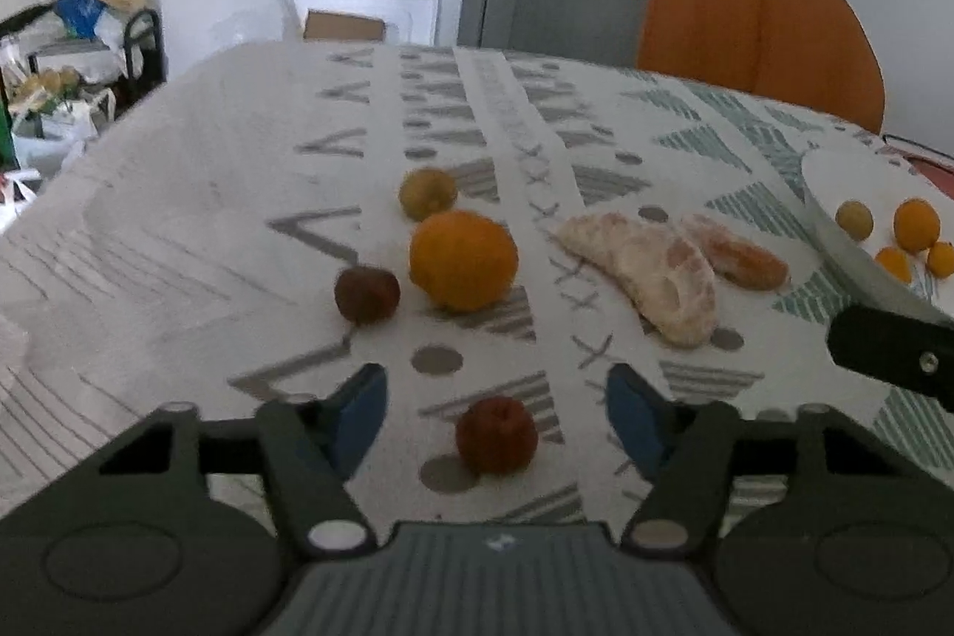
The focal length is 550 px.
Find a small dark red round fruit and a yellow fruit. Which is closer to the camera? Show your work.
Small dark red round fruit: pixel (495, 433), depth ≈ 15.8 cm
Yellow fruit: pixel (462, 255), depth ≈ 20.5 cm
Comparison: 15.8 < 20.5
Closer to the camera: small dark red round fruit
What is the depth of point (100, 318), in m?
0.177
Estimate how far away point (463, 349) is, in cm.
20.5
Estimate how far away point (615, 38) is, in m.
1.682
